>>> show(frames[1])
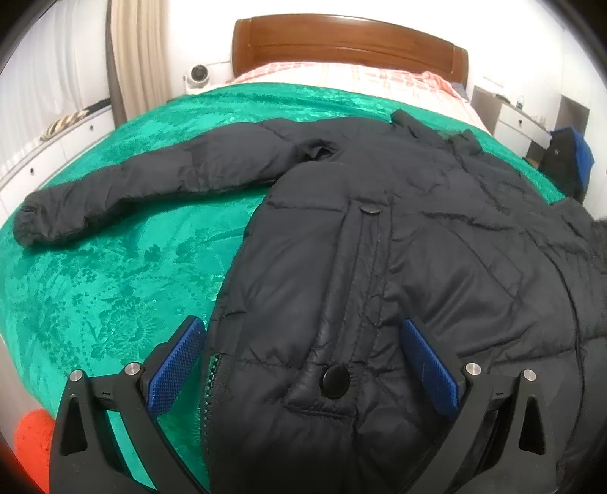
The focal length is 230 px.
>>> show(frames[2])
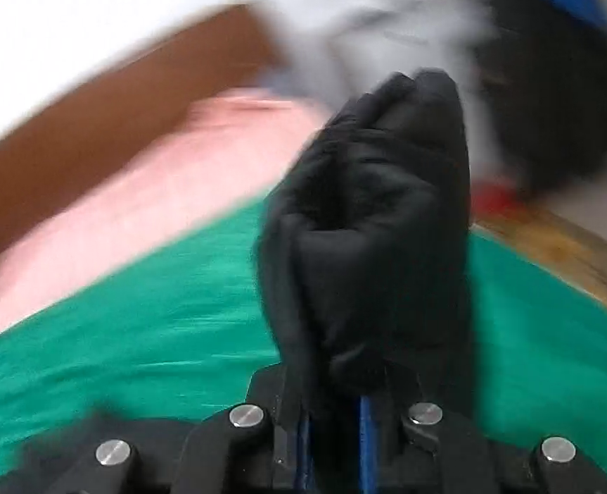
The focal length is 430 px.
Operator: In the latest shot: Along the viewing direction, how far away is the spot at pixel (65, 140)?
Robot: approx. 1625 millimetres
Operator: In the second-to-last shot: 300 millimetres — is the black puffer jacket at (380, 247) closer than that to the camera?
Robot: yes
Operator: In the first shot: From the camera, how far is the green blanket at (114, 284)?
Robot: approx. 132 millimetres
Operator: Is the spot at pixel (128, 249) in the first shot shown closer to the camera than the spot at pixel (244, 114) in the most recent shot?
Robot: yes
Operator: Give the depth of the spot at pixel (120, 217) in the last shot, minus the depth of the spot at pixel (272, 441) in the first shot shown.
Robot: 1341 millimetres
